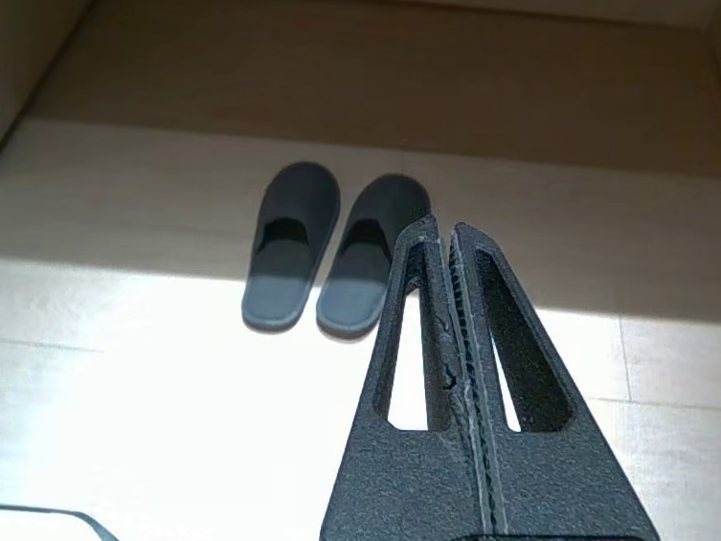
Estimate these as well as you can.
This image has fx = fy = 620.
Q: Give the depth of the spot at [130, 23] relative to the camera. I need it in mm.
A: That's 1129 mm.
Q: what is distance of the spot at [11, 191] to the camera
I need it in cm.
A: Somewhere near 92.3 cm.
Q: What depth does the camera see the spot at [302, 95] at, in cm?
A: About 102.6 cm from the camera.
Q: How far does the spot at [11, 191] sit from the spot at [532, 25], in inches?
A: Approximately 36.2 in.
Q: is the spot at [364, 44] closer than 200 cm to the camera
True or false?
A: true
